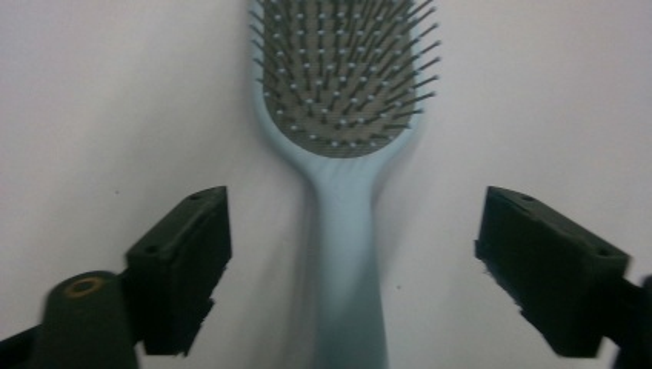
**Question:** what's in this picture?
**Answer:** a pale blue hairbrush lies on a plain whitish surface between two dark gripper fingers.

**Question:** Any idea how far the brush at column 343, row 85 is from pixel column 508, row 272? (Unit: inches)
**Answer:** ~3.5 inches

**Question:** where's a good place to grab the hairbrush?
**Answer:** around the handle, away from the bristles

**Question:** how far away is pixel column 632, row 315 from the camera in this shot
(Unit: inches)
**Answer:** ~2.4 inches

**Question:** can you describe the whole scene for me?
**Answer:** a light blue paddle-style hairbrush is lying bristles up on a plain, pale surface, with its handle pointing toward the bottom of the view. the black fingers of a gripper are open on either side of it. the top of the brush is cut off by the edge of the photo.

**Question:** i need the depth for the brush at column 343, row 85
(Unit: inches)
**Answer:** ~5.2 inches

